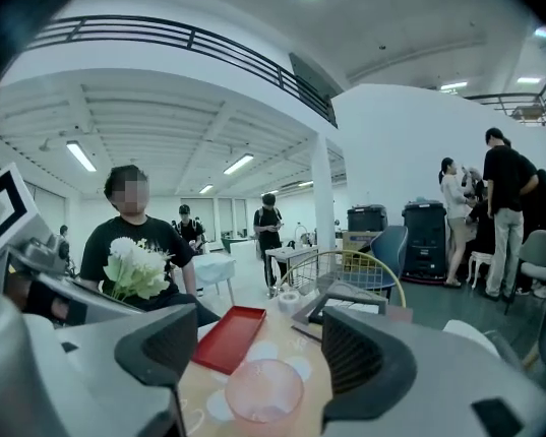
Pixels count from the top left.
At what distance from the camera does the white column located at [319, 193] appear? 8.1 ft
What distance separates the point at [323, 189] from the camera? 7.9 ft
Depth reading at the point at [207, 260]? 6.1 ft
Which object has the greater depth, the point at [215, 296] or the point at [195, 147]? the point at [195, 147]
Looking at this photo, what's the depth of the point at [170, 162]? 10.1 ft
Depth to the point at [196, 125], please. 6.9 ft
